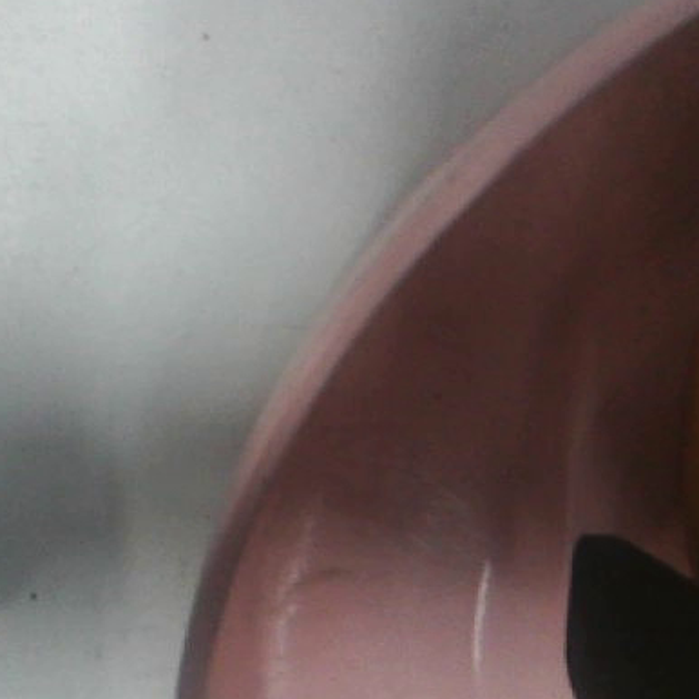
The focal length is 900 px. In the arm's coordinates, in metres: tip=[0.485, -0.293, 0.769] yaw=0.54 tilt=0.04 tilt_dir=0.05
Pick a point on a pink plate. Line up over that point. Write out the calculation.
Pink plate: at (478, 411)
Spot straight below the gripper: (236, 568)
Error right in the picture ≈ 0.034 m
Error up in the picture ≈ 0.023 m
Picture right, in the arm's axes = (cos(yaw), sin(yaw)) = (cos(0.54), sin(0.54)) = (0.858, 0.514)
Picture up, in the arm's axes = (-sin(yaw), cos(yaw)) = (-0.514, 0.858)
Move = error right × picture right + error up × picture up = 0.034 × (0.858, 0.514) + 0.023 × (-0.514, 0.858) = (0.017, 0.037) m
New position = tip + move = (0.485, -0.293) + (0.017, 0.037) = (0.502, -0.256) m
Distance to move = √(0.017² + 0.037²) = 0.041 m
Lined up before the move (within 0.02 m)? 0.041 ≥ 0.02, so no
